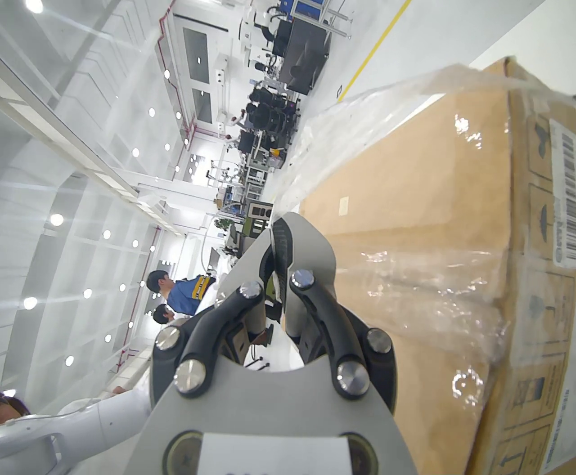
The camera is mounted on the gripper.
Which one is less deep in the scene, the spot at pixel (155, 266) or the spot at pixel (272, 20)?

the spot at pixel (272, 20)

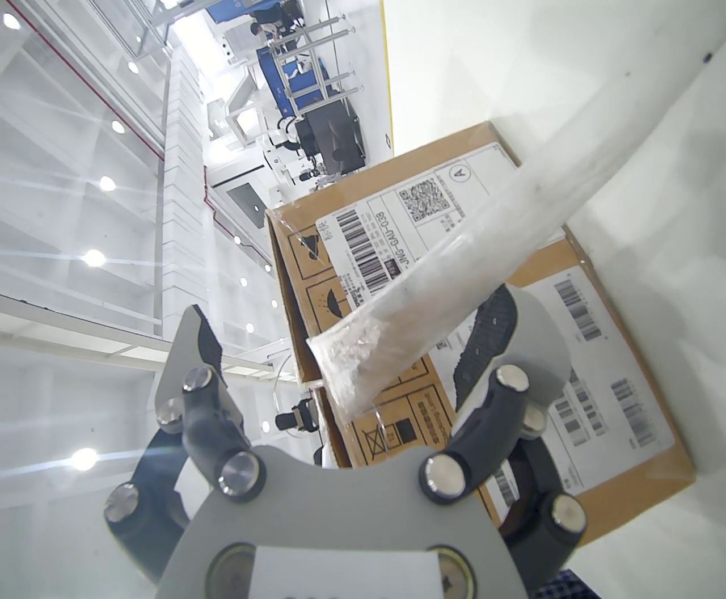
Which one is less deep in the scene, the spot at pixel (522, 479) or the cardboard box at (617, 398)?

the spot at pixel (522, 479)

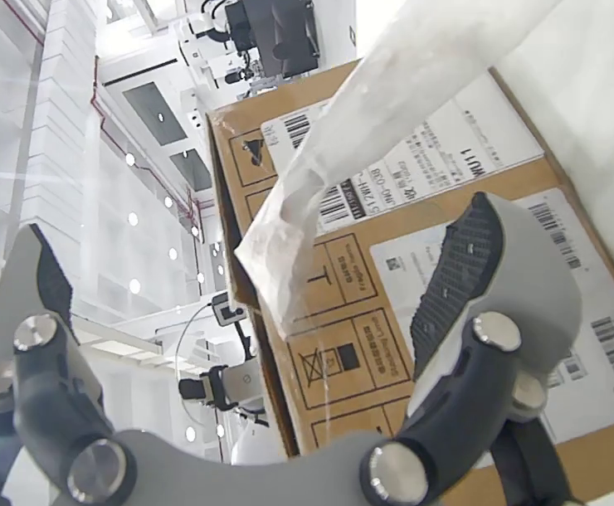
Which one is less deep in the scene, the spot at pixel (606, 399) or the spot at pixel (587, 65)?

the spot at pixel (587, 65)

